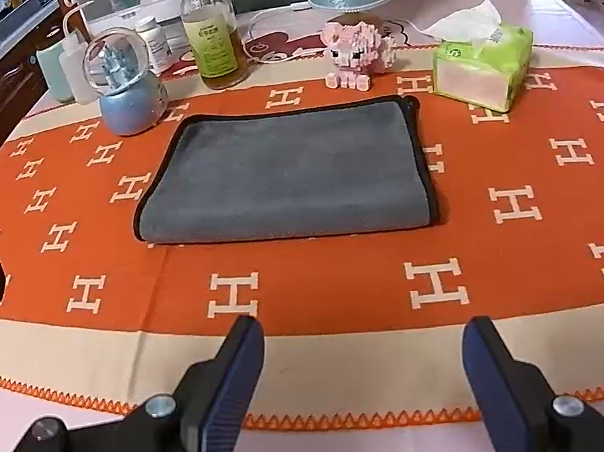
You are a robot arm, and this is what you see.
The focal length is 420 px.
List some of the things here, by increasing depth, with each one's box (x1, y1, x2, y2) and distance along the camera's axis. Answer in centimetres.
1. gray folded towel: [134, 96, 439, 244]; 41.9 cm
2. green tissue pack: [433, 24, 533, 112]; 45.0 cm
3. blue globe humidifier: [84, 27, 167, 136]; 49.1 cm
4. pink toy figurine: [320, 21, 394, 91]; 50.2 cm

